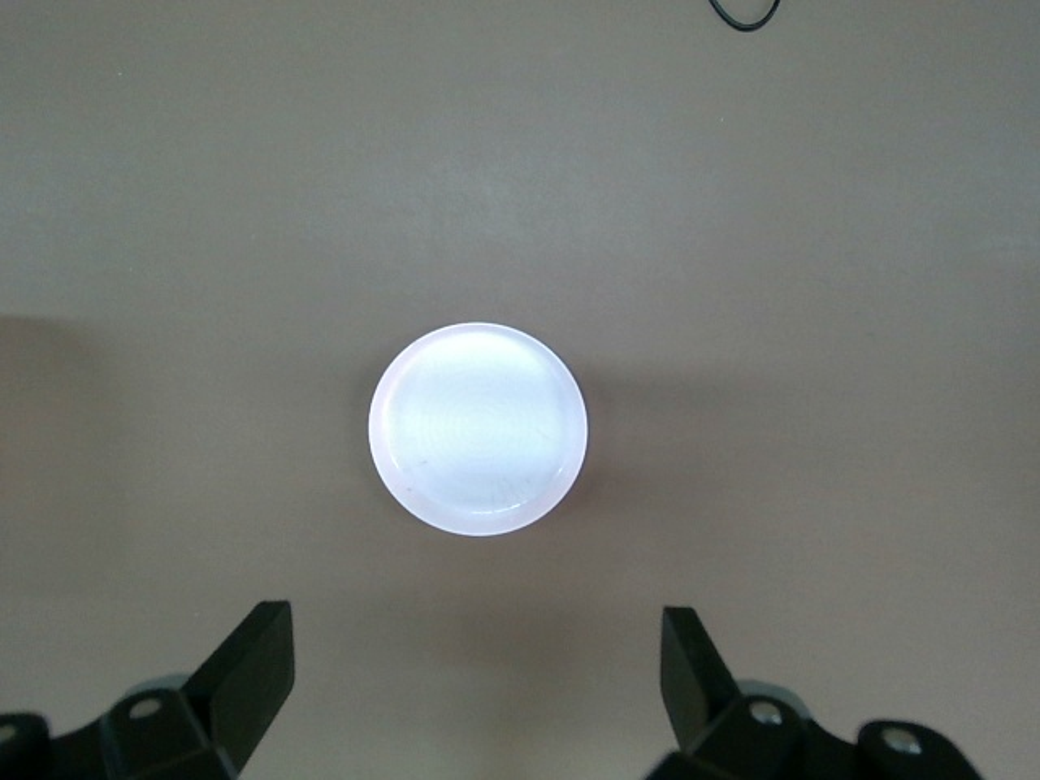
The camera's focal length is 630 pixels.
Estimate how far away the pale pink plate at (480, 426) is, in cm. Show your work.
Actual span: about 18.8 cm
Opposite edges: (368, 429), (589, 429)
Span in pixels = 589 - 368 = 221 px
Depth = focal length * actual span / span in pixels = 630 * 18.8 / 221 = 53.6 cm
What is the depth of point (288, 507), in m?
0.564
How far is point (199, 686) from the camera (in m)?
0.114
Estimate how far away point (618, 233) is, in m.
0.527
